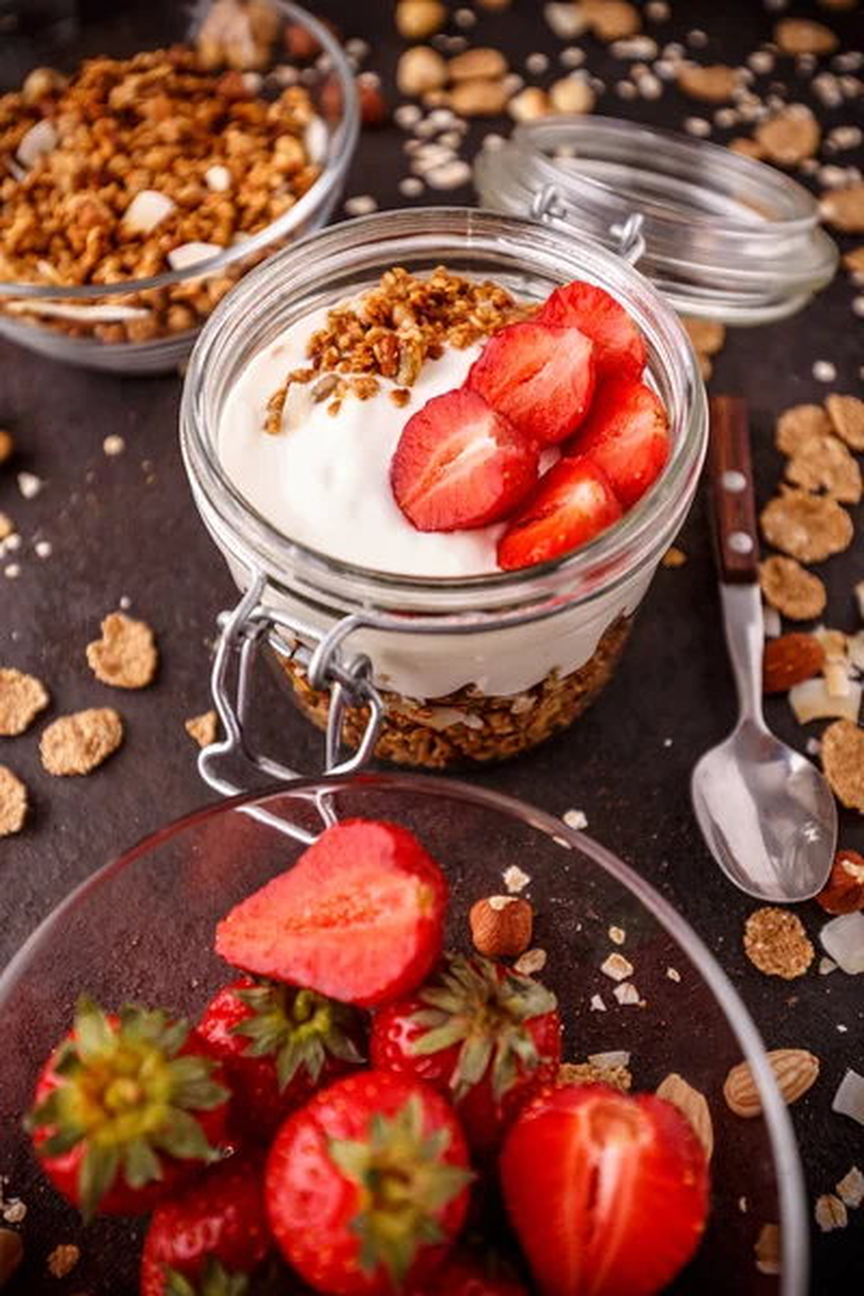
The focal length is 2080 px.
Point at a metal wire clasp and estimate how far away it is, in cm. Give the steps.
Pixel: (318, 672)
Endpoints: (262, 573), (273, 778)
Apparent size = √((273 − 262)² + (778 − 573)²) = 205 px
Actual size ≈ 3.9 cm
Distance from the camera = focal length × actual size ÷ apparent size = 2080 × 3.9 ÷ 205 = 39.6 cm
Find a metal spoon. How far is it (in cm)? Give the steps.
Pixel: (752, 765)
Endpoints: (718, 398), (778, 899)
Apparent size = √((778 − 718)² + (899 − 398)²) = 505 px
Actual size ≈ 11.1 cm
Distance from the camera = focal length × actual size ÷ apparent size = 2080 × 11.1 ÷ 505 = 45.7 cm
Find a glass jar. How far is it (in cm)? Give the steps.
Pixel: (437, 627)
Endpoints: (433, 212), (437, 765)
Apparent size = √((437 − 433)² + (765 − 212)²) = 553 px
Actual size ≈ 10.9 cm
Distance from the camera = focal length × actual size ÷ apparent size = 2080 × 10.9 ÷ 553 = 41.0 cm
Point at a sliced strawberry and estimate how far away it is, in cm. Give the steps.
Pixel: (346, 916)
Endpoints: (219, 953), (446, 886)
Apparent size = √((446 − 219)² + (953 − 886)²) = 237 px
Actual size ≈ 4.2 cm
Distance from the camera = focal length × actual size ÷ apparent size = 2080 × 4.2 ÷ 237 = 36.9 cm
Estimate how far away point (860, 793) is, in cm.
45.7
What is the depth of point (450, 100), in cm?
56.9
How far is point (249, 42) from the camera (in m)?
0.554
